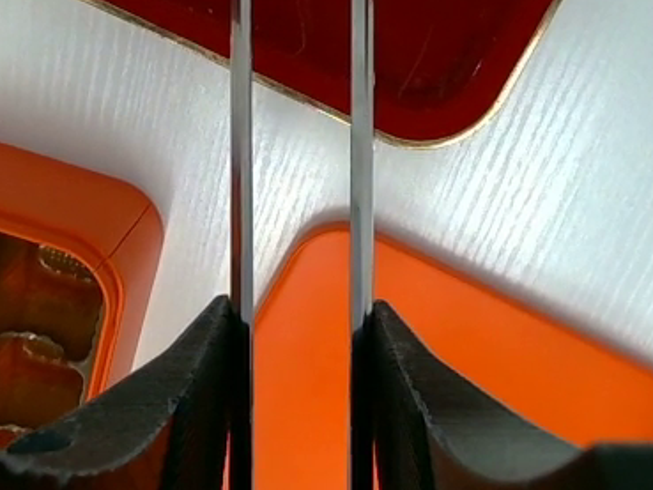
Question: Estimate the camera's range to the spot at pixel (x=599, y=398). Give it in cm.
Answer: The spot at pixel (x=599, y=398) is at a depth of 28.9 centimeters.

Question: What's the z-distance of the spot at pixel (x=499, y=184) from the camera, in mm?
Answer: The spot at pixel (x=499, y=184) sits 256 millimeters from the camera.

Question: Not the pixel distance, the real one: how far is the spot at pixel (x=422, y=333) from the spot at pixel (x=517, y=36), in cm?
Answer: From the spot at pixel (x=422, y=333) to the spot at pixel (x=517, y=36) it is 12.0 centimeters.

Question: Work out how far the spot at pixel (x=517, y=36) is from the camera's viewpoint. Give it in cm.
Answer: The estimated depth of the spot at pixel (x=517, y=36) from the camera is 22.3 centimeters.

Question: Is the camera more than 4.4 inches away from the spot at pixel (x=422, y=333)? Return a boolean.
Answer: true

